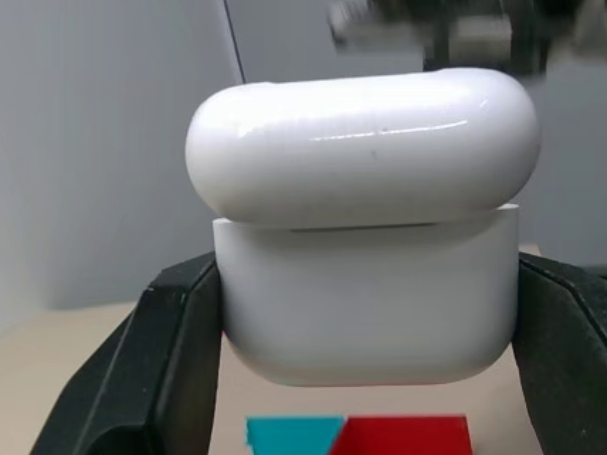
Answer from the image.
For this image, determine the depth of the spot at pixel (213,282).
9.0cm
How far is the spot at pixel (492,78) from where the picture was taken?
7.6cm
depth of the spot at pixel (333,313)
8.9cm
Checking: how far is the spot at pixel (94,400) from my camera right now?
6.2cm
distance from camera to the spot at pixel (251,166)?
7.5cm
